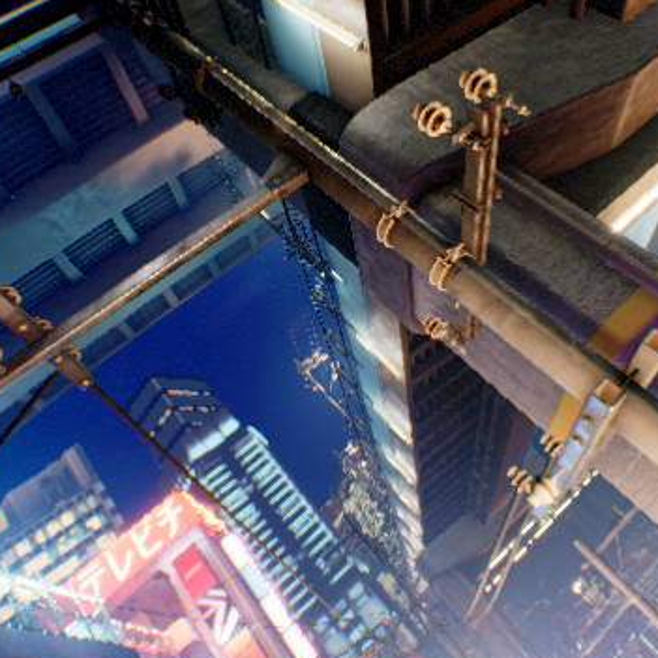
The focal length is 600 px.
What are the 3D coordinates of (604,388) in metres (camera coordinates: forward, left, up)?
(2.28, -1.05, -0.21)

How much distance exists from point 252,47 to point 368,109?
3.64 m

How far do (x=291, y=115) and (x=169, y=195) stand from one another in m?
19.0

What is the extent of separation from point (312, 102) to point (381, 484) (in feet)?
85.3

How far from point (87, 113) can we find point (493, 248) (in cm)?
1969

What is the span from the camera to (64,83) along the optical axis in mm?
20741

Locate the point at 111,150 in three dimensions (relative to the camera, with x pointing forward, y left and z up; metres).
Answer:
(22.55, 8.31, 6.91)

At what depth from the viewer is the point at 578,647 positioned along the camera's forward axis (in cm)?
3560

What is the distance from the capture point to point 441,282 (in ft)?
9.38

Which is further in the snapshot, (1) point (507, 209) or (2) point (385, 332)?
(2) point (385, 332)

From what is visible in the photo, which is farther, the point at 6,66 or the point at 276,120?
the point at 6,66

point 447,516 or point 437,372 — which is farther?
point 447,516

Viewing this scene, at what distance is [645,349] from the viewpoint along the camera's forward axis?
2.28 meters

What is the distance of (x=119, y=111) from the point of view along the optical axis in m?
22.5

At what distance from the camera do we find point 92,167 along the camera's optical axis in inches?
875

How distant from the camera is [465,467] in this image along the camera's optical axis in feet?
97.3

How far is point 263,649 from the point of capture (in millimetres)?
55487

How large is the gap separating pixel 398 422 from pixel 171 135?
45.2 feet

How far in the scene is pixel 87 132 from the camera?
22.2m

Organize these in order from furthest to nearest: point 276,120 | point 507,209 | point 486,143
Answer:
point 507,209 > point 276,120 > point 486,143

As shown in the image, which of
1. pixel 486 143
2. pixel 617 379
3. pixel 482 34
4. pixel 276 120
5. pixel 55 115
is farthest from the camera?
pixel 55 115

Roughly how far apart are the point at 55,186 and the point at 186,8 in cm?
1298

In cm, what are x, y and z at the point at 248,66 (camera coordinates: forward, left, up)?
(1010, 140, 463)
